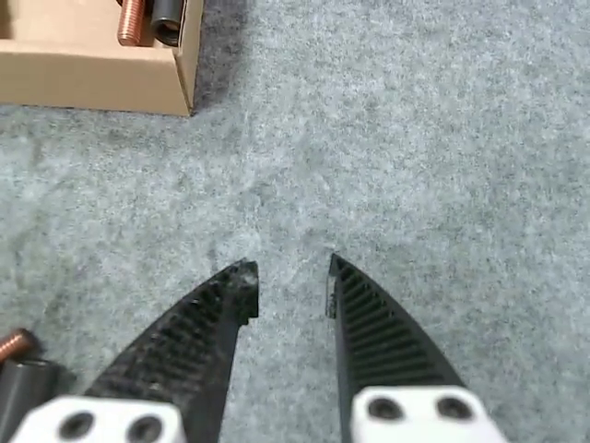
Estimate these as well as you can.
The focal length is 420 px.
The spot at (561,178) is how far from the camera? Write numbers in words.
Twenty centimetres

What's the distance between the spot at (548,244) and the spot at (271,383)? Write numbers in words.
Thirteen centimetres

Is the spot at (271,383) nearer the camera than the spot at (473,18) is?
Yes

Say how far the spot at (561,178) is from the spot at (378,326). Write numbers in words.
Fifteen centimetres

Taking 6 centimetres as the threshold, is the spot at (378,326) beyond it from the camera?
Yes

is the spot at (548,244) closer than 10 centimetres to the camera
No

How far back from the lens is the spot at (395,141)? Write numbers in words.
Twenty centimetres

